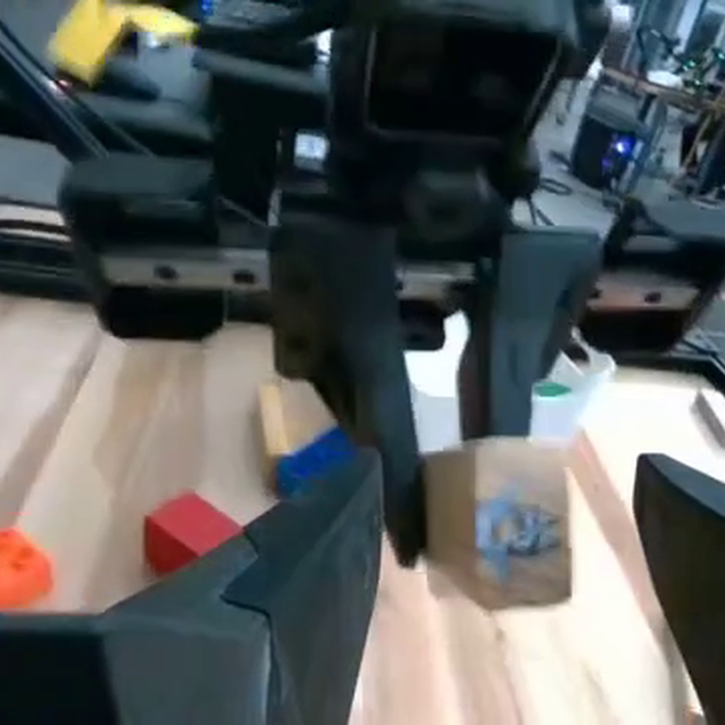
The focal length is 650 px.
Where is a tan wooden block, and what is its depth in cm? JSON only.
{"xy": [498, 550], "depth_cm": 12.9}
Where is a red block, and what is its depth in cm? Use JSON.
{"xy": [186, 526], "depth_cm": 32.7}
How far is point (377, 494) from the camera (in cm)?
10.0
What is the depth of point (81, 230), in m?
0.155
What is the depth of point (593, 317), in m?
0.221
